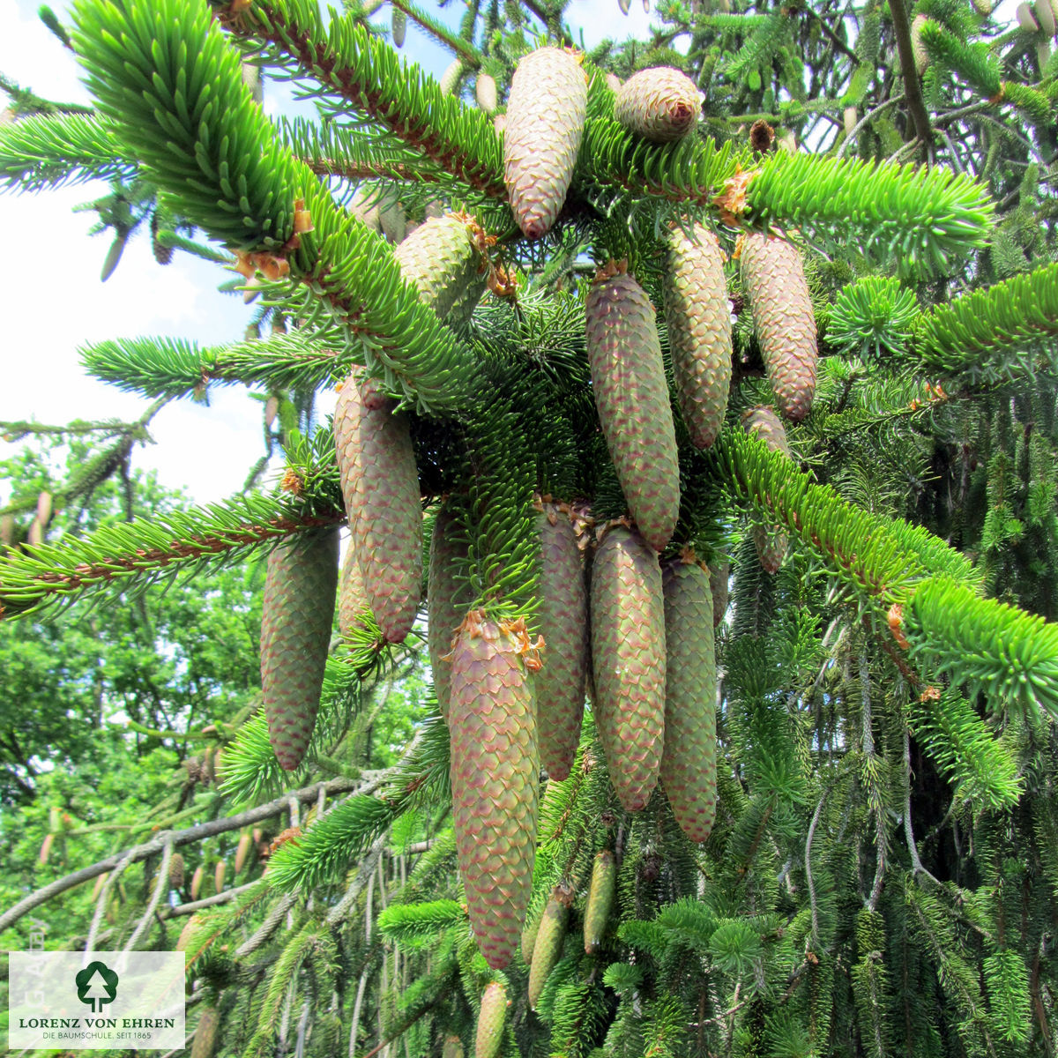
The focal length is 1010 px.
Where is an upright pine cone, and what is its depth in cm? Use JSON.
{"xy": [493, 778], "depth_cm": 35.3}
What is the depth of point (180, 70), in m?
0.302
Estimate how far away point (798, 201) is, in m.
0.397
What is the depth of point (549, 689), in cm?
39.7
